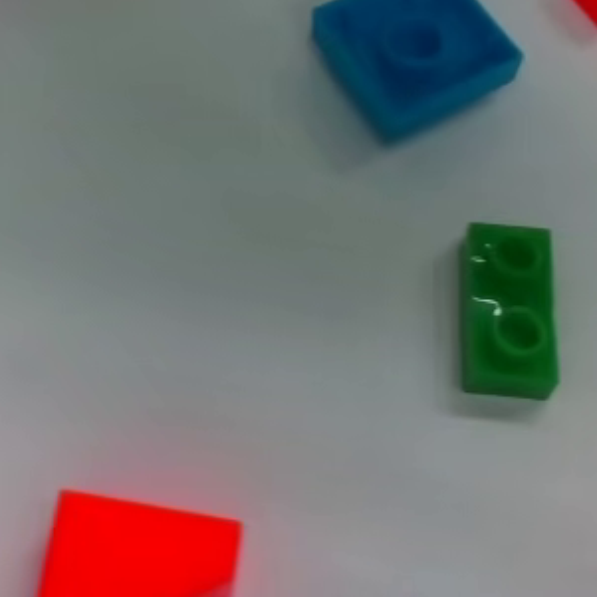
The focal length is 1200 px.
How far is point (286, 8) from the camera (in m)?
0.272
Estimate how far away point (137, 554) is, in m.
0.200
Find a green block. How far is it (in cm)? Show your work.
Pixel: (510, 320)
Edges: (509, 227), (509, 395)
Apparent size = 395 - 227 = 168 px
Physical size: about 3.2 cm
Depth = focal length * physical size / apparent size = 1200 * 3.2 / 168 = 22.9 cm
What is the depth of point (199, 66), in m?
0.265
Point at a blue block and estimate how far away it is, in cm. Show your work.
Pixel: (413, 46)
Edges: (341, 84), (482, 7)
Apparent size = sqrt((482 - 341)^2 + (84 - 7)^2) = 161 px
Physical size: about 3.4 cm
Depth = focal length * physical size / apparent size = 1200 * 3.4 / 161 = 25.3 cm
